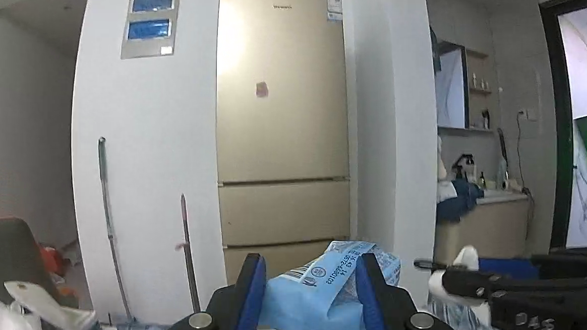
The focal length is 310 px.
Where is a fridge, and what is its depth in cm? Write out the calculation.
Position in the image: (284, 156)
Edges: (217, 135), (347, 131)
Span in pixels = sqrt((347 - 217)^2 + (135 - 131)^2) = 130 px
Actual span: about 51.0 cm
Distance from the camera = focal length * actual span / span in pixels = 310 * 51.0 / 130 = 121.6 cm
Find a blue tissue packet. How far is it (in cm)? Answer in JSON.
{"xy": [323, 313], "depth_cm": 9.9}
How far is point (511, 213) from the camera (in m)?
1.549
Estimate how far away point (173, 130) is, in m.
1.530
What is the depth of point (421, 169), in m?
1.414
